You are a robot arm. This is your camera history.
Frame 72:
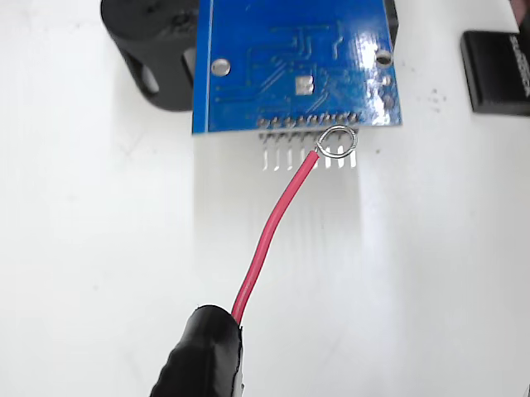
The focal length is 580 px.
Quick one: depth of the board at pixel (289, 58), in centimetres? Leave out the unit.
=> 24.2
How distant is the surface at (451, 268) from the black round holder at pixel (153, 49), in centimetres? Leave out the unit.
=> 18.7
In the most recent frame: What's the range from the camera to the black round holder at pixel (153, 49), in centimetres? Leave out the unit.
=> 26.3
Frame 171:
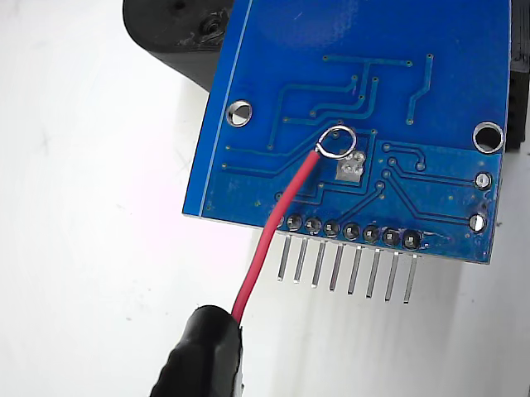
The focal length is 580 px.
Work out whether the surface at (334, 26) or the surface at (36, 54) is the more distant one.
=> surface at (36, 54)
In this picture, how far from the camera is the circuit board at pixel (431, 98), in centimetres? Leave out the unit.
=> 14.7
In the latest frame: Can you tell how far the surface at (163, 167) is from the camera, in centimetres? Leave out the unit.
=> 27.1
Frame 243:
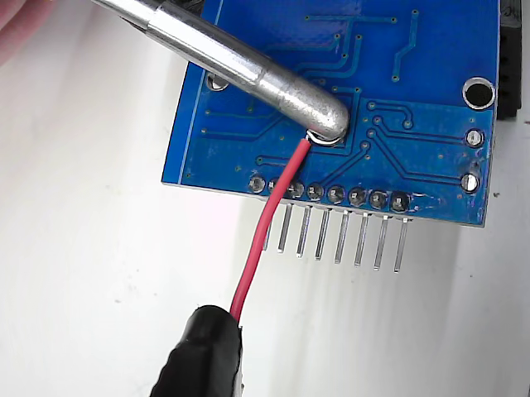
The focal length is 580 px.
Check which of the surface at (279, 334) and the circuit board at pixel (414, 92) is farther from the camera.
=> surface at (279, 334)
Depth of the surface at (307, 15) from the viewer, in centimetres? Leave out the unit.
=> 15.2
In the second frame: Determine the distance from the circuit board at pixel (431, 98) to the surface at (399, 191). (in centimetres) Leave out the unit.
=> 2.7
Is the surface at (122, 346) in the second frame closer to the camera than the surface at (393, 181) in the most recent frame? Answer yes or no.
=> no
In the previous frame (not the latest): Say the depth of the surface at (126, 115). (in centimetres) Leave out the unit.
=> 28.7
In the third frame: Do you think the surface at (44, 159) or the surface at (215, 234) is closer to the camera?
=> surface at (215, 234)
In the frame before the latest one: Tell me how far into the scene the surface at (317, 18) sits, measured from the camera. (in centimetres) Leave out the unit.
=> 16.5
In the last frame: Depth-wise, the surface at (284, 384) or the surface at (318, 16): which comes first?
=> surface at (318, 16)
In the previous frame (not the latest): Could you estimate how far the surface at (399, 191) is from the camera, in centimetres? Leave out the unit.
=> 14.5
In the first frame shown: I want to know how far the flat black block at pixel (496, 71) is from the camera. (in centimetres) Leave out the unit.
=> 31.0
